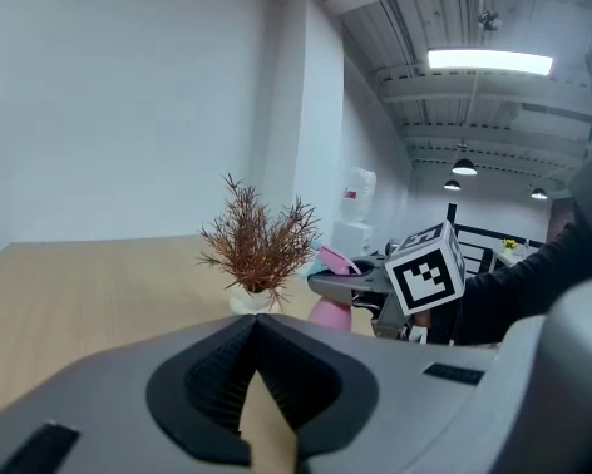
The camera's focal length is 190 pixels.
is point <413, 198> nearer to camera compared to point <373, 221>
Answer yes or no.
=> No.
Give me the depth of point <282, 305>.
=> About 0.507 meters.
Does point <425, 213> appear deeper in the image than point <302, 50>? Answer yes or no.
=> Yes.
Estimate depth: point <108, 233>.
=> About 0.549 meters.
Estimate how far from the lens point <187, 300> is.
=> About 0.412 meters.
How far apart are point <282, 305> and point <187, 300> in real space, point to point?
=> About 0.251 meters.
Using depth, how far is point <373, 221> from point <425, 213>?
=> About 2.695 meters.
